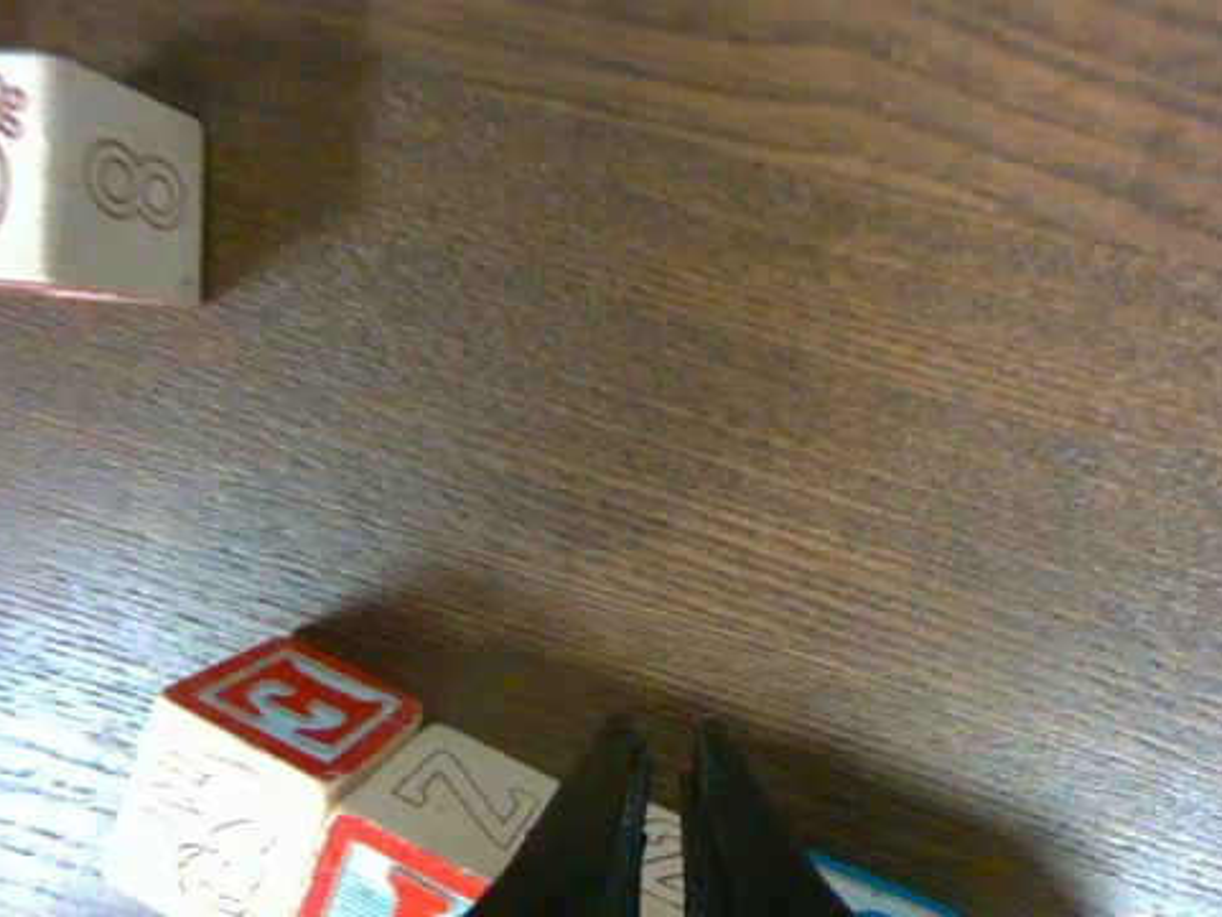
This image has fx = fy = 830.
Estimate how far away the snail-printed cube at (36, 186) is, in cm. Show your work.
Actual size ≈ 3.1 cm
Endpoints: (36, 54), (36, 289)
Size in pixels = 289 − 54 = 235 px
Distance = focal length × actual size / size in pixels = 830 × 3.1 / 235 = 10.9 cm
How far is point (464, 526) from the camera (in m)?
0.14
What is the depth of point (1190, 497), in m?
0.12
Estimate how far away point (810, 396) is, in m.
0.12
